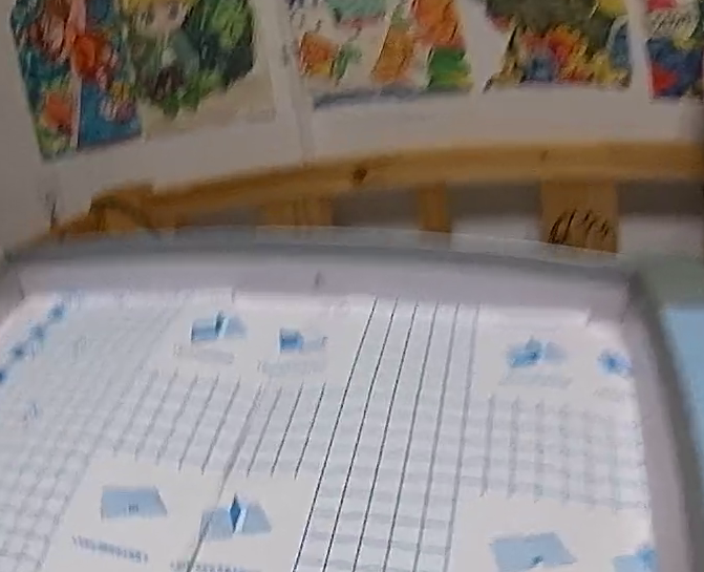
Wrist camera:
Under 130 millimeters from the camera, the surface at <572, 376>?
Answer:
no
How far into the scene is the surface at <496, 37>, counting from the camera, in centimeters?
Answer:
95.7 centimeters
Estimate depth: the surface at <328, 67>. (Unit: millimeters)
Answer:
1031 millimeters
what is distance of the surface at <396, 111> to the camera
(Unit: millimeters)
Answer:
1032 millimeters
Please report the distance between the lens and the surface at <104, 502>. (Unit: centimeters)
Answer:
22.6 centimeters
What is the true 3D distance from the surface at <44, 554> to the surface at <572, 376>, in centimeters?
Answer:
22.6 centimeters
